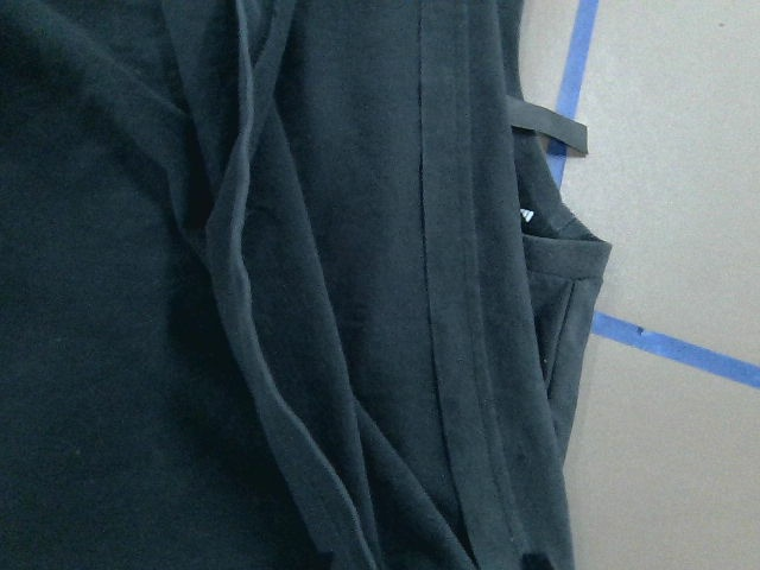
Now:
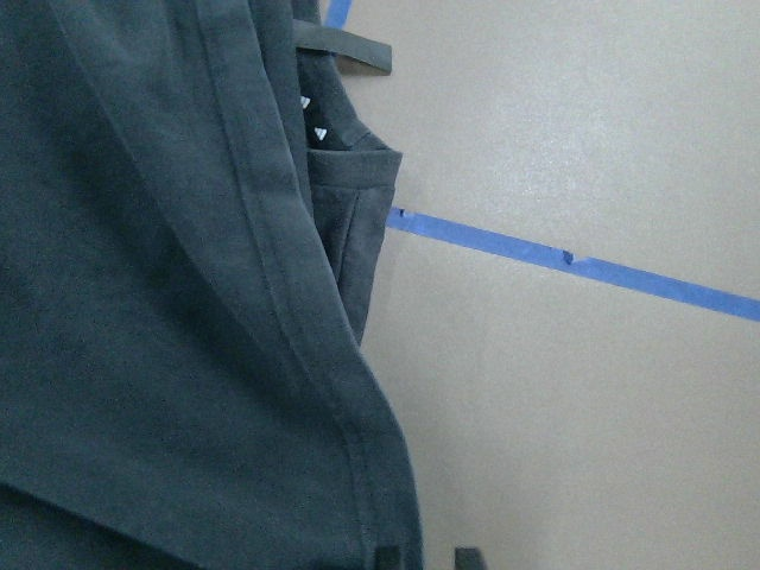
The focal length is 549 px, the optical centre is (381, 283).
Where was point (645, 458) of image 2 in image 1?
out of view
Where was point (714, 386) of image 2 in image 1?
out of view
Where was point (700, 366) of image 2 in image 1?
out of view
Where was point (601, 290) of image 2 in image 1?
out of view
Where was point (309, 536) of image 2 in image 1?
out of view
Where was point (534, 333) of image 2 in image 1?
out of view
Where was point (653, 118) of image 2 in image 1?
out of view
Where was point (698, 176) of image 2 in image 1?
out of view
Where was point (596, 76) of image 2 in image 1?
out of view
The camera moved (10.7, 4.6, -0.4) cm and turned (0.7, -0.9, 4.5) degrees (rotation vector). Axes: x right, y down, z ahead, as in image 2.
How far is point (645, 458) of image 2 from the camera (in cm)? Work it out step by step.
Match in image 1: out of view, so can't triangulate
Depth ≈ 22.3 cm
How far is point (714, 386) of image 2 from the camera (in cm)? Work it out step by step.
Match in image 1: out of view, so can't triangulate
Depth ≈ 23.5 cm
